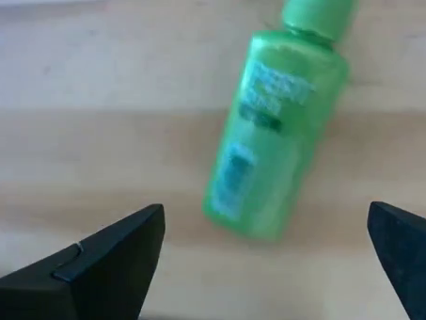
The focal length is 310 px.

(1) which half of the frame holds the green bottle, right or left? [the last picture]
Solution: Right
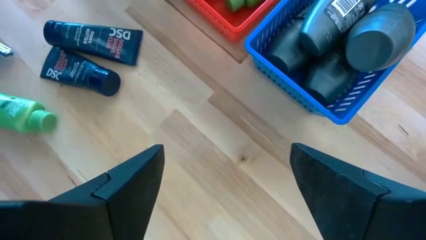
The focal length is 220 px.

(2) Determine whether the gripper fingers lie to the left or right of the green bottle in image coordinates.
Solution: Right
